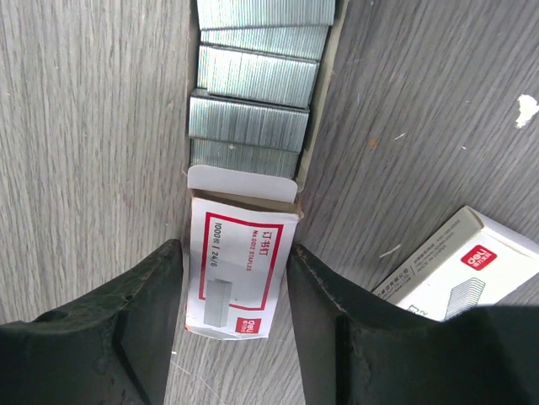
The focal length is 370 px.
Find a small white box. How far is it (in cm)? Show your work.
Location: (246, 215)
Edge pixels: (190, 252), (288, 254)
Size in the image = √((288 − 190)² + (254 − 252)²) = 98 px
Actual size ≈ 3.5 cm
Depth = focal length × actual size / size in the image = 370 × 3.5 / 98 = 13.2 cm
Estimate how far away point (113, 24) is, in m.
0.11
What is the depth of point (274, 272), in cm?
13.3
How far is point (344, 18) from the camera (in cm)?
9.7
